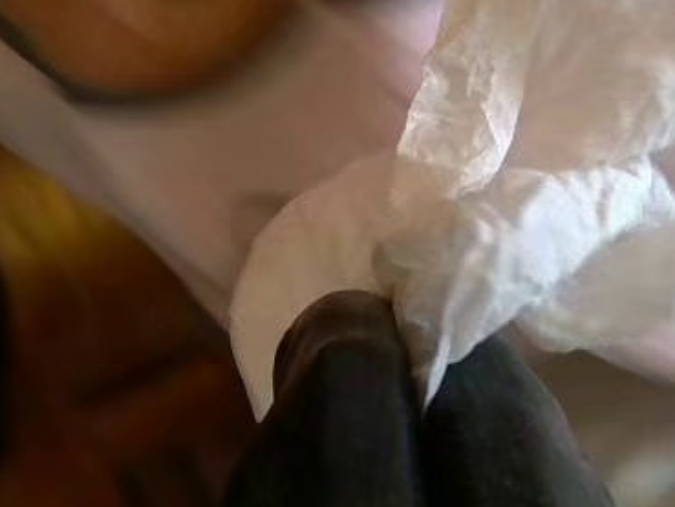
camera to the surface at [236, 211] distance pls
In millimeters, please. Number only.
193
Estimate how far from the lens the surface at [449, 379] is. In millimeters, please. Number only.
67
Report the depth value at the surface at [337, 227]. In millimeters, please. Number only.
105
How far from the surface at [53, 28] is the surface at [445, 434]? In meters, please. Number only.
0.164
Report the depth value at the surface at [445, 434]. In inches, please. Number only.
2.5
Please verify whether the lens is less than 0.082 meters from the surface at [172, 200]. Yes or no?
No.
